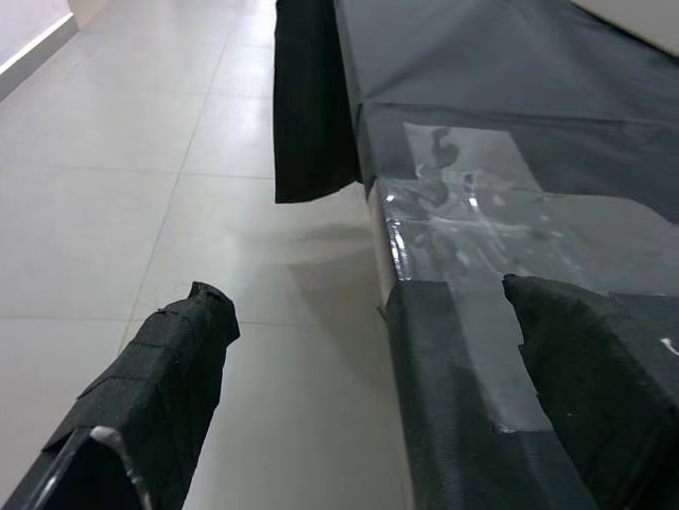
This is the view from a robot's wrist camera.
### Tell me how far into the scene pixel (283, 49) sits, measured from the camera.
About 737 millimeters.

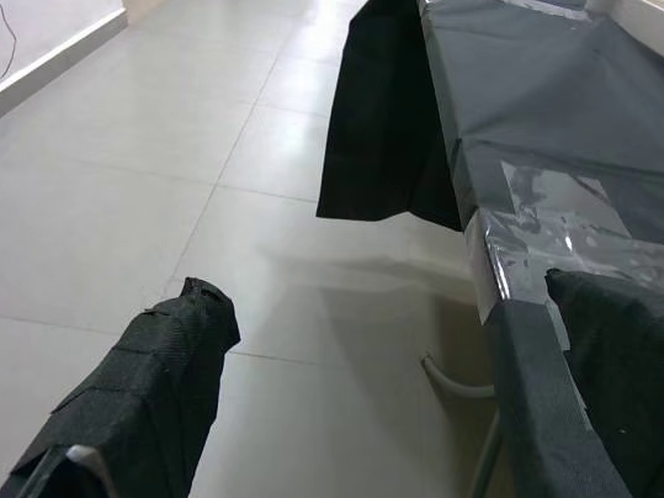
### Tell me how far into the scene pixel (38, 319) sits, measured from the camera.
About 970 millimeters.

